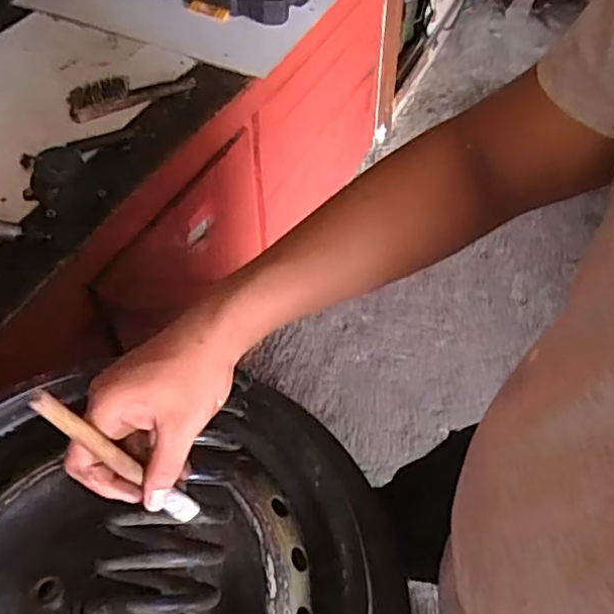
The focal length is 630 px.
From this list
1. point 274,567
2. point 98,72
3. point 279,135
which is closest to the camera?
point 274,567

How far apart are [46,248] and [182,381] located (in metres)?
0.564

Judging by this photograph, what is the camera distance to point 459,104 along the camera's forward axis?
2.160 meters

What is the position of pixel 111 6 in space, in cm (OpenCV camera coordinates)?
(-37.8, -58.5, 119.3)

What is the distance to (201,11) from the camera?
1.191 metres

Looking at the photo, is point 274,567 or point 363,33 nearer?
point 274,567

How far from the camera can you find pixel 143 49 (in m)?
1.105

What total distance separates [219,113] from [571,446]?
881 mm

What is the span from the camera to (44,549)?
0.524 metres

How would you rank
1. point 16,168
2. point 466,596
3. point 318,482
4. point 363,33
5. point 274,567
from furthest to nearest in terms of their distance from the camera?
point 363,33 → point 16,168 → point 318,482 → point 274,567 → point 466,596

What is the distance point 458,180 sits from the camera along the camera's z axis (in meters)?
0.394

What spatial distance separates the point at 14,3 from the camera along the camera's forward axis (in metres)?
1.200

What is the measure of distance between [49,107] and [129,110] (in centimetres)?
12.7

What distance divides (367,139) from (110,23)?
2.765ft

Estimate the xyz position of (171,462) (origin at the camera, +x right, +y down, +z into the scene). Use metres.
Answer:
(-0.082, 0.093, 0.400)

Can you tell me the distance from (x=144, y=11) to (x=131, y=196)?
1.669 feet

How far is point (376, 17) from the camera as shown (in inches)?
59.88

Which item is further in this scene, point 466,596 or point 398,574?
point 398,574

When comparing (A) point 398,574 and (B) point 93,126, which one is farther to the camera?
(A) point 398,574

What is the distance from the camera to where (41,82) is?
105.5 cm

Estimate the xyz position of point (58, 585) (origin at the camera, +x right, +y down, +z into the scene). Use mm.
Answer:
(-193, 215, 523)

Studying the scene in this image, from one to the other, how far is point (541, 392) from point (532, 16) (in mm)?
2491

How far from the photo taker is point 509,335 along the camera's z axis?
1.641 m
